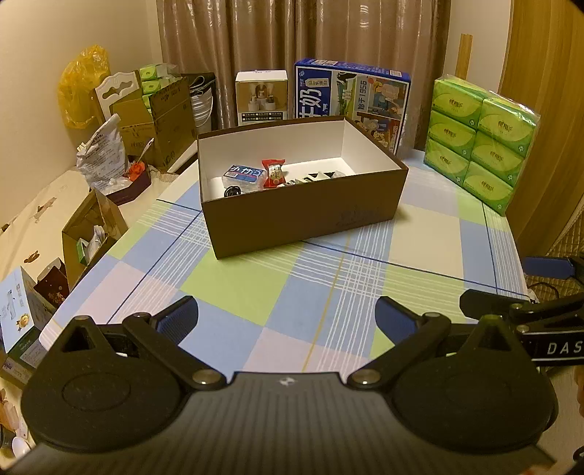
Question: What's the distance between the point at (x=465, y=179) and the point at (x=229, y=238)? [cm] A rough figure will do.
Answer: 57 cm

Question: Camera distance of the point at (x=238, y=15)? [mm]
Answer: 1220 mm

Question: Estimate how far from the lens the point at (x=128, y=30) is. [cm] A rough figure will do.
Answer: 123 cm

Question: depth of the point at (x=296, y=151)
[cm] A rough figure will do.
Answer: 62 cm

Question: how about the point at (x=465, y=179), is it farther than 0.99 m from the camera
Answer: Nope

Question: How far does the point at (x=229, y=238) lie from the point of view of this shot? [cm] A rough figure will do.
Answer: 41 cm

